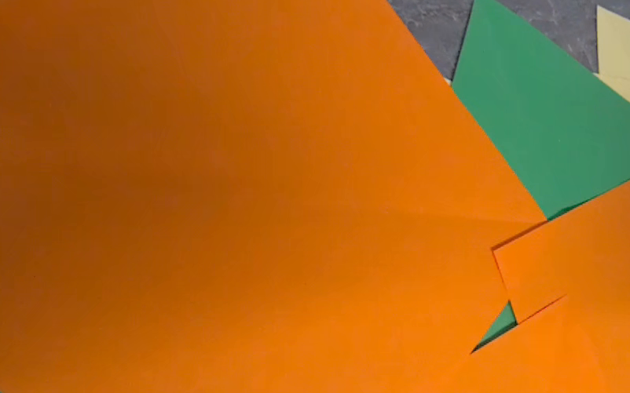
Check whether pixel [462, 117] lies at a greater depth than pixel [353, 342].
Yes.
Which has the lower depth value, pixel [67, 246] or pixel [474, 111]?
Pixel [67, 246].
Find the real distance, not the image one, between pixel [462, 117] and pixel [353, 342]. (Unit: cm)
~10.8 centimeters.
Let me know the depth of pixel [386, 63]. (Unit: cm)
~23.3 centimeters.
Can you tell how far pixel [383, 147] is from the camera? (Unit: cm)
~22.3 centimeters.
Estimate the distance between the camera and pixel [181, 86]. (Unit: cm)
~20.5 centimeters.
